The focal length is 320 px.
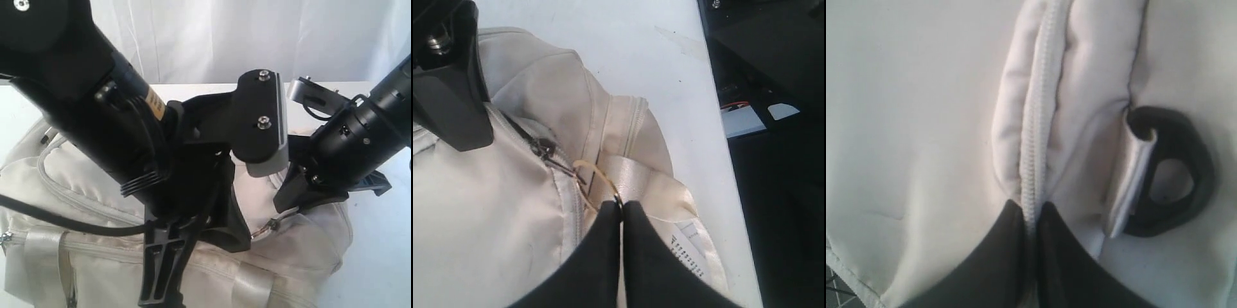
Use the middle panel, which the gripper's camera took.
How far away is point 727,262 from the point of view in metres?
0.315

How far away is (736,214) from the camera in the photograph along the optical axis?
32.5 cm

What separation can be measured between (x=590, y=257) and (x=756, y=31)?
368mm

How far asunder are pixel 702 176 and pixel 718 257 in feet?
0.264

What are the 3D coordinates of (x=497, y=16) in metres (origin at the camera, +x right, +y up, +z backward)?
(-0.151, 0.156, -0.400)

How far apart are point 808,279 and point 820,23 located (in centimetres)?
34.6

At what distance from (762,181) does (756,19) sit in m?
0.279

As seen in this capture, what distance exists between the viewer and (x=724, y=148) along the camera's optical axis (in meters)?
0.341

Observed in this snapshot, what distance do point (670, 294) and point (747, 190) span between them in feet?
1.788

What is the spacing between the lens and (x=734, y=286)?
0.309m

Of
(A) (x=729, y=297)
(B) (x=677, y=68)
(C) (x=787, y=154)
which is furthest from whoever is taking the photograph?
(C) (x=787, y=154)

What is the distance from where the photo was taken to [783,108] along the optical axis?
0.495 meters

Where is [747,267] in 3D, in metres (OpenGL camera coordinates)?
(0.127, -0.125, -0.312)

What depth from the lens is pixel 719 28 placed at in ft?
1.201

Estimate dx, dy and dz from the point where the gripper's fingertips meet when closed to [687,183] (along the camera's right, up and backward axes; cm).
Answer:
(7.2, -1.5, -21.7)

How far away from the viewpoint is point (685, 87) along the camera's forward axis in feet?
1.183

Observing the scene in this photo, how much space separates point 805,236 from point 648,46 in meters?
0.341

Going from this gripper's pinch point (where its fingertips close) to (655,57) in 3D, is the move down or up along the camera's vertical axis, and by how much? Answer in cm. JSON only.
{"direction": "up", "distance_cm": 12.8}

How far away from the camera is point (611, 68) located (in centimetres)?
37.5

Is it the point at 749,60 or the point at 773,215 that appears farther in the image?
the point at 773,215

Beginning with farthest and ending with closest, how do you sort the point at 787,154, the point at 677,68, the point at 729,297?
the point at 787,154, the point at 677,68, the point at 729,297

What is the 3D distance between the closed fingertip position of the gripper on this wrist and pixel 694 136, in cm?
24.5

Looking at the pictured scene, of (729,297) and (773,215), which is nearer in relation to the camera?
(729,297)

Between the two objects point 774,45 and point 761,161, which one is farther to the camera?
point 761,161

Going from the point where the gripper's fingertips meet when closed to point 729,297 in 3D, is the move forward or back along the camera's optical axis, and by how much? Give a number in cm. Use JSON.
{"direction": "forward", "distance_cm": 18.8}

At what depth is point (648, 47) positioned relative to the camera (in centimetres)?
37.6

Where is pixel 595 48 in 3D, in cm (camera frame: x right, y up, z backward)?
(-2.7, 11.1, -38.2)
